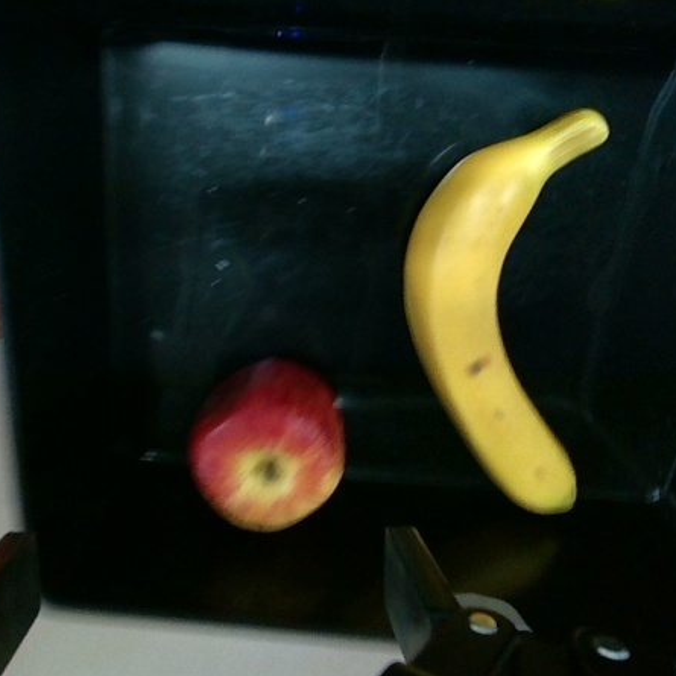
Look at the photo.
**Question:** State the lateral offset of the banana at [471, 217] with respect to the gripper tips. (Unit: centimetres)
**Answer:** 9.9 centimetres to the right

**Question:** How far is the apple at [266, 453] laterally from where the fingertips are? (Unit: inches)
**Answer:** 0.6 inches to the right

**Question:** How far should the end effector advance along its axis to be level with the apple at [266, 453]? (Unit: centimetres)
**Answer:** 8.6 centimetres

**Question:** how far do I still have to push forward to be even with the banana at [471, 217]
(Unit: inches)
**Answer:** 3.2 inches

